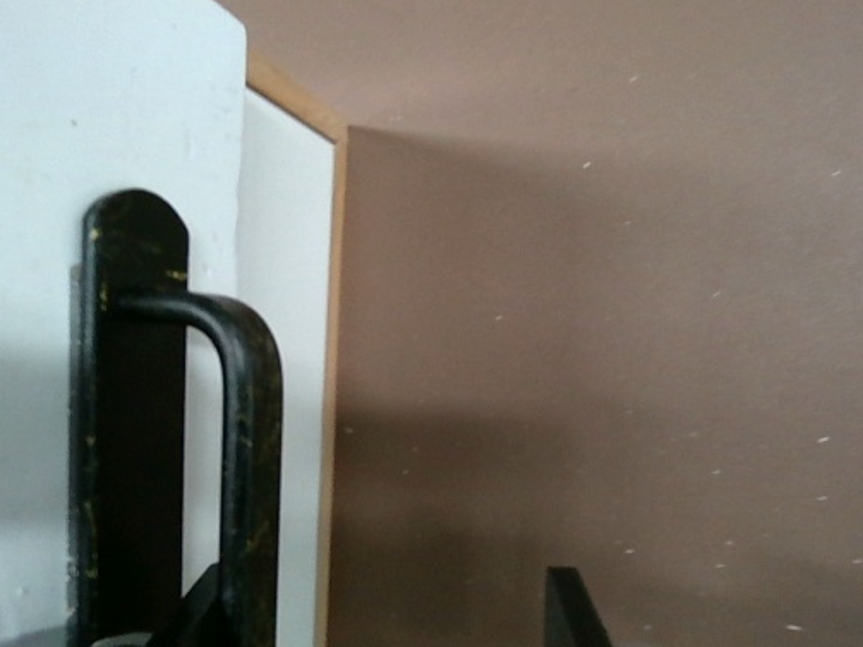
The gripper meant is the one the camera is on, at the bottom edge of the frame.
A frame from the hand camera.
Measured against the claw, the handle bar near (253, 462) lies left.
